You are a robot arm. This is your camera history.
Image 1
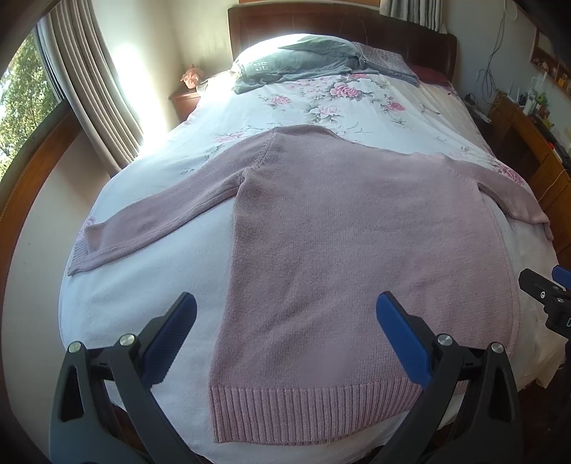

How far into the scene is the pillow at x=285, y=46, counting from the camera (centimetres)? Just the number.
90.3
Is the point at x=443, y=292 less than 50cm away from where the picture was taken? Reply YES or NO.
YES
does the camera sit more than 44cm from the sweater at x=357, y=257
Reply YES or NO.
NO
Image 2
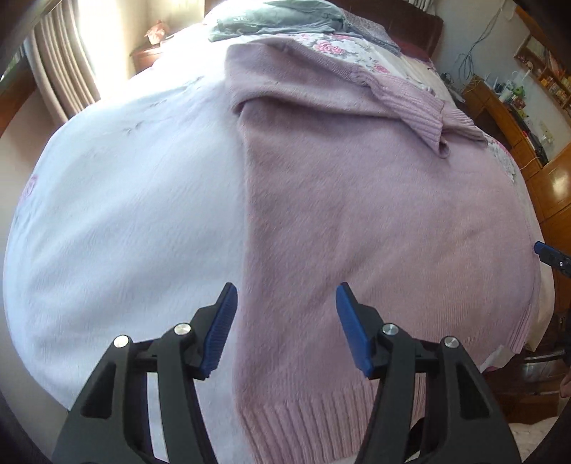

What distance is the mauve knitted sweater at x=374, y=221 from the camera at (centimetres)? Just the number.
18.0
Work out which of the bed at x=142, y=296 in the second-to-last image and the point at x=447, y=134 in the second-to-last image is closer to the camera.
bed at x=142, y=296 in the second-to-last image
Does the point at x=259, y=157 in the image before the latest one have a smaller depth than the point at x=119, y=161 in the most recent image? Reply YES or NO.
NO
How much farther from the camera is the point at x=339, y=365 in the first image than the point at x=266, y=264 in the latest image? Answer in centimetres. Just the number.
5.5
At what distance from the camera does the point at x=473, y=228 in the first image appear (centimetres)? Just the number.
24.0
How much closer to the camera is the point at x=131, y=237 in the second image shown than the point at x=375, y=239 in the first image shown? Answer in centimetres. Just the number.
11.6
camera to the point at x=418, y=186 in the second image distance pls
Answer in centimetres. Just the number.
19.7
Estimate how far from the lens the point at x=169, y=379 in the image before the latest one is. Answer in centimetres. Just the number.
21.1
